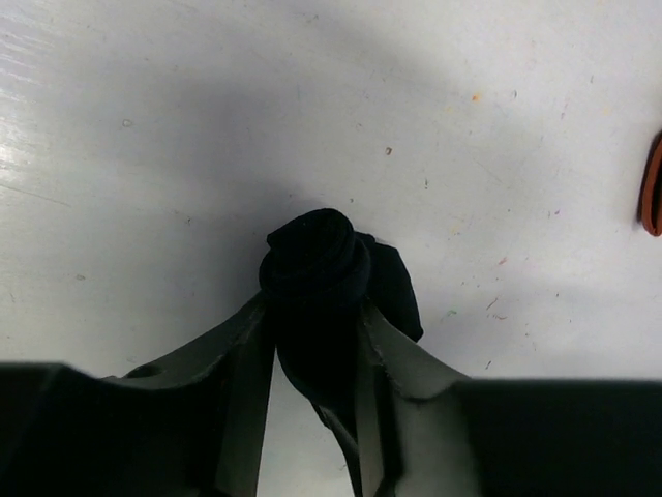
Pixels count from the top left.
[request] Can you tell how far the point at (166,298) is from the camera?
[reply] About 0.137 m.
[request] Can you tell how far the rolled plain black fabric sock located at (316,254) is from the camera?
[reply] About 0.132 m.
[request] Can you tell how far the point at (588,215) is from the camera?
[reply] About 0.233 m.
[request] Can you tell how far the point at (154,366) is from the camera?
[reply] About 0.079 m.
